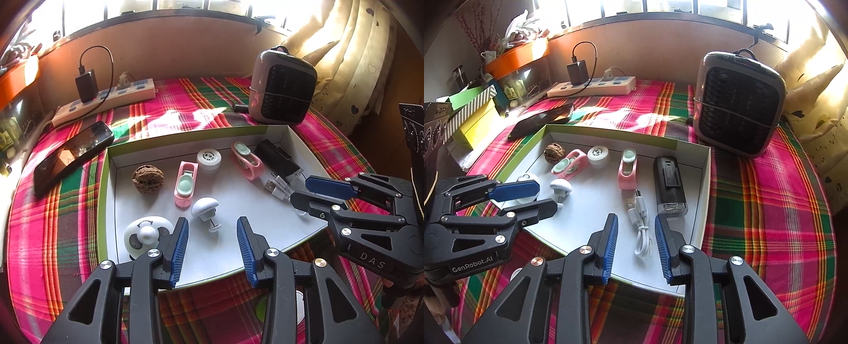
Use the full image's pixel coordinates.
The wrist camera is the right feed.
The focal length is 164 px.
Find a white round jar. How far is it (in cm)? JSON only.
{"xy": [598, 155], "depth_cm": 18.8}
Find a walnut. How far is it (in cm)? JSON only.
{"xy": [554, 152], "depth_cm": 19.3}
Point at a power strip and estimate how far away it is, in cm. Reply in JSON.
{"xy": [594, 87], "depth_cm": 34.6}
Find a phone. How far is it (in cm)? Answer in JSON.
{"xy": [543, 120], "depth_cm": 28.6}
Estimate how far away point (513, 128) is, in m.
0.30
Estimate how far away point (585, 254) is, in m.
0.07
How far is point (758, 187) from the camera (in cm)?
16.5
